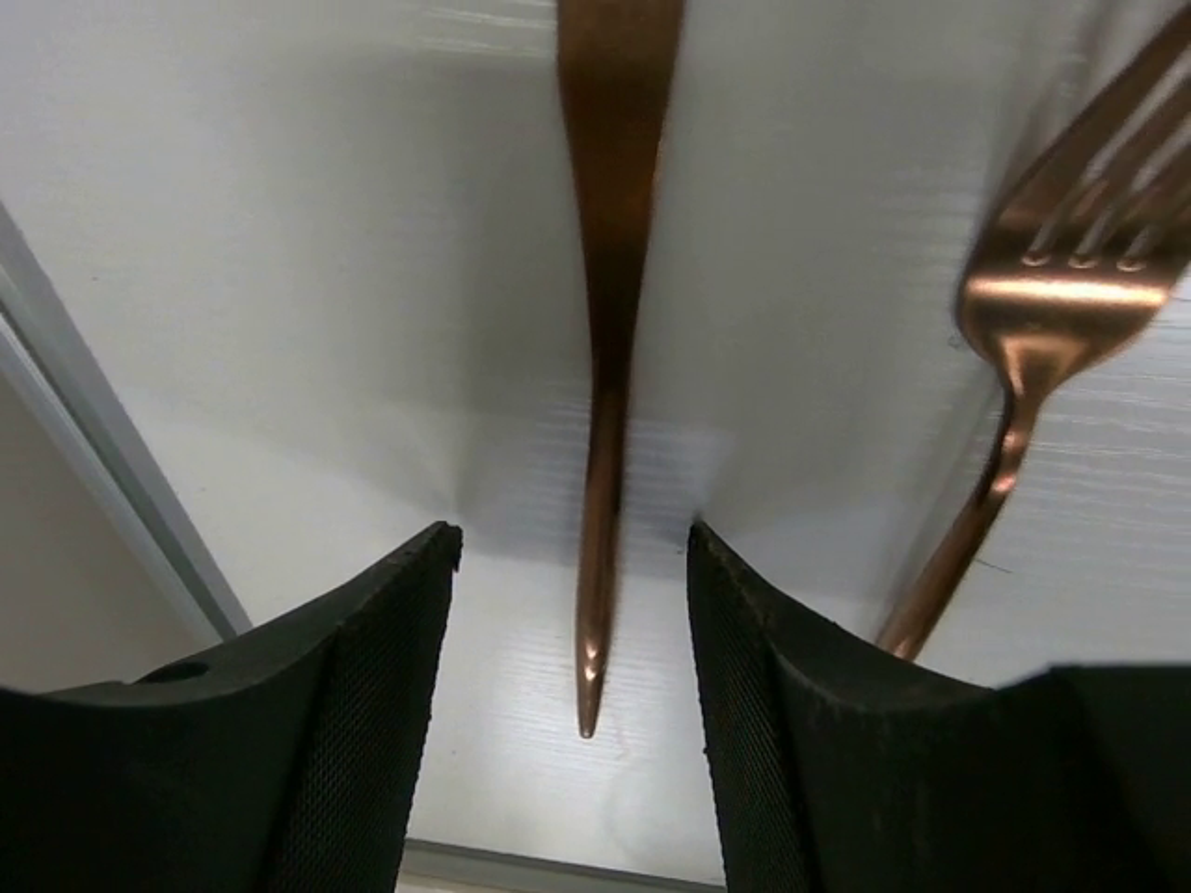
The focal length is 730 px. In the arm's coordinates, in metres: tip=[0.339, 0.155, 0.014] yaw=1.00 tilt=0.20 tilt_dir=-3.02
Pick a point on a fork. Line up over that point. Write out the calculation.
Fork: pixel (1082, 252)
Where the gripper would land: (568, 522)
Offset right in the image ≈ 0.070 m
Offset up in the image ≈ 0.070 m
Image right, in the arm's axes = (cos(yaw), sin(yaw)) = (cos(1.00), sin(1.00)) = (0.540, 0.841)
Image up, in the arm's axes = (-sin(yaw), cos(yaw)) = (-0.841, 0.540)
Move = offset right × image right + offset up × image up = 0.070 × (0.540, 0.841) + 0.070 × (-0.841, 0.540) = (-0.021, 0.097) m
Goal = tip + move = (0.339, 0.155) + (-0.021, 0.097) = (0.318, 0.252) m
Distance to move = √((-0.021)² + 0.097²) = 0.099 m
Lined up to begin with (within 0.02 m)? 0.099 ≥ 0.02, so no
